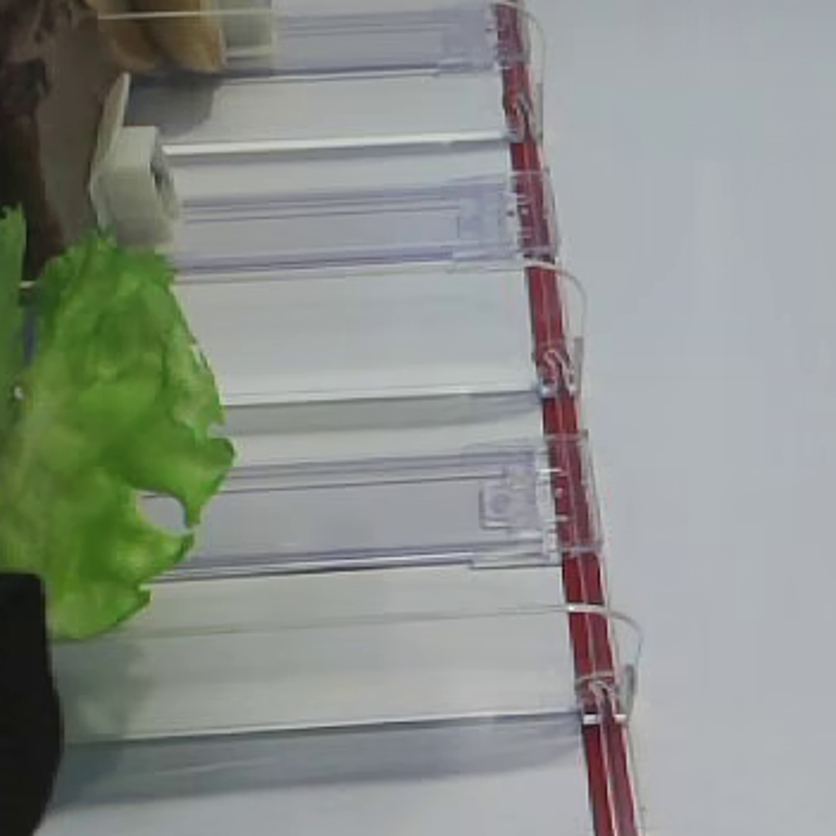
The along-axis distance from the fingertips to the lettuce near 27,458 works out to 142 mm.
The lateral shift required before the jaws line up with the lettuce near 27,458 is 100 mm to the left.
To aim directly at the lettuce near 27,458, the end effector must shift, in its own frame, down.
